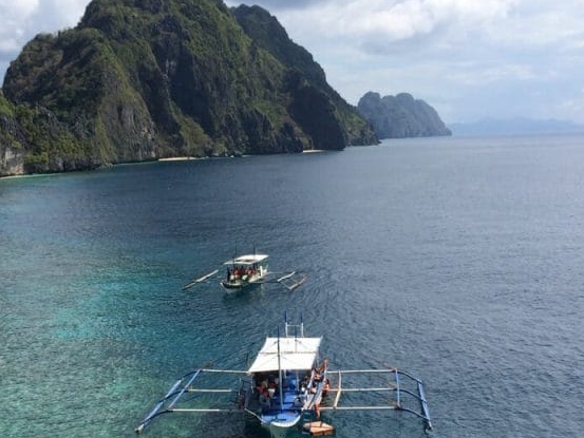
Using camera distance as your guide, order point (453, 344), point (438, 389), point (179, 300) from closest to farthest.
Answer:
point (438, 389), point (453, 344), point (179, 300)

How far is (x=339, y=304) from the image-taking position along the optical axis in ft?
236

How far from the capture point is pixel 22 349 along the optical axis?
183 ft

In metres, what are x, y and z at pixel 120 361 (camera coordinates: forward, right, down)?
(54.32, -13.52, 11.29)

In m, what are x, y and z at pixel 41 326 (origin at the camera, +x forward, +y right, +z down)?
(62.16, -22.75, 9.81)

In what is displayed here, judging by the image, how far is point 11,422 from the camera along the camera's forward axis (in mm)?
42060

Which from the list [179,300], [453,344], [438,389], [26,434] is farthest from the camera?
[179,300]

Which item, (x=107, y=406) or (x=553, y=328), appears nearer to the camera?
(x=107, y=406)

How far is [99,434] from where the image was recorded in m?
41.2

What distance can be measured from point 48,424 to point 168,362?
13.5 m

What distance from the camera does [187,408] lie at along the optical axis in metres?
45.2

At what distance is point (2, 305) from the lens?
68.8 meters

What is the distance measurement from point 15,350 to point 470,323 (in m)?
39.5

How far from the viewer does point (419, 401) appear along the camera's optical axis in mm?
46617

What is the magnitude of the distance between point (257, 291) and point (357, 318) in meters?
14.7

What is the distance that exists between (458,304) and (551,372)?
748 inches

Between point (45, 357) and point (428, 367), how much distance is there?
29812 mm

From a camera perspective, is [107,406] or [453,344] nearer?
[107,406]

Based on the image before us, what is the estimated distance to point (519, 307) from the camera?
6910cm

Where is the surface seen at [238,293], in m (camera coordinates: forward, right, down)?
(76.51, -5.92, 8.25)

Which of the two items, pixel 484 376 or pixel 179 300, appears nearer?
pixel 484 376

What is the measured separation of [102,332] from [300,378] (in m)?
21.7

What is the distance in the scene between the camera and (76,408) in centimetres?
4479
